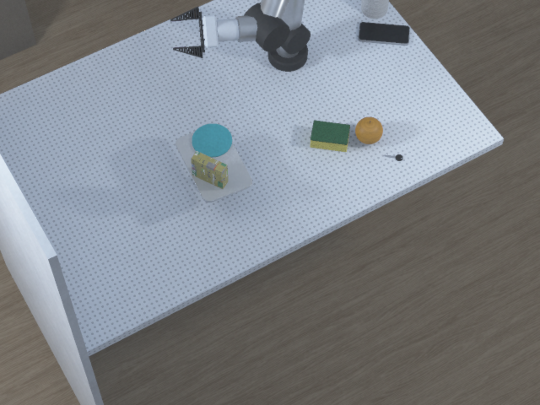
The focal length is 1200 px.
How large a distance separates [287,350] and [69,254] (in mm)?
1019

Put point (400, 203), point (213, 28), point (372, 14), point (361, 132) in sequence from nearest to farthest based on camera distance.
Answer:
point (213, 28)
point (361, 132)
point (372, 14)
point (400, 203)

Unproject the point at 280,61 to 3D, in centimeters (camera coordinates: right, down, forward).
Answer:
(2.9, -38.6, 328.9)

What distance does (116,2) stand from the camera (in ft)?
14.952

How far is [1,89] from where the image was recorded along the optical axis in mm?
4342

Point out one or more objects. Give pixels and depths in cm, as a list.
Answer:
- sponge [330, 136]: 315.0 cm
- box [209, 170]: 295.9 cm

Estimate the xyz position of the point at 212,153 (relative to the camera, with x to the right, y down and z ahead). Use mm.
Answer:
(-147, -125, 3058)

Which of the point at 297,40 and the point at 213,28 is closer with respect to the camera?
the point at 213,28

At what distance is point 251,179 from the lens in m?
3.022

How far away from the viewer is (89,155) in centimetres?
316.8

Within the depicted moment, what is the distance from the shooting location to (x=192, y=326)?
384.2cm

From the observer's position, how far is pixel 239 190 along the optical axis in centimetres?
300.4

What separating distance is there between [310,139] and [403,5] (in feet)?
5.138

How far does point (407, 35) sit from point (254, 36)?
60.8 cm

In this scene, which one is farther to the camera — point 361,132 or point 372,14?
point 372,14

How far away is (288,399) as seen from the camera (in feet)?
12.170

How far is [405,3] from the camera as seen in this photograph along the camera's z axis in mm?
4551

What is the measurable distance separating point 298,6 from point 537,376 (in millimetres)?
1437
